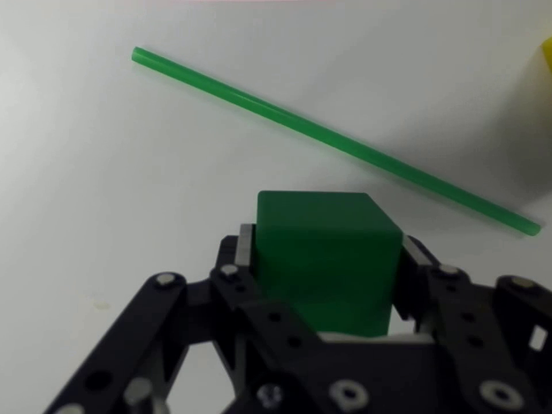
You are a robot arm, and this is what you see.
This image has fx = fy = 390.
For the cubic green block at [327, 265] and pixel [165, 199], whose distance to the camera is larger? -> pixel [165, 199]
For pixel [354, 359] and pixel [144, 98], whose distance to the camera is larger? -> pixel [144, 98]
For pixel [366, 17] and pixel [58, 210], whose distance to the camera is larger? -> pixel [58, 210]
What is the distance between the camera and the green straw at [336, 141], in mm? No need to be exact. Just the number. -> 227
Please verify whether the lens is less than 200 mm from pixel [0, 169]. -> nope
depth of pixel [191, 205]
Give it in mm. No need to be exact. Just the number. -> 250
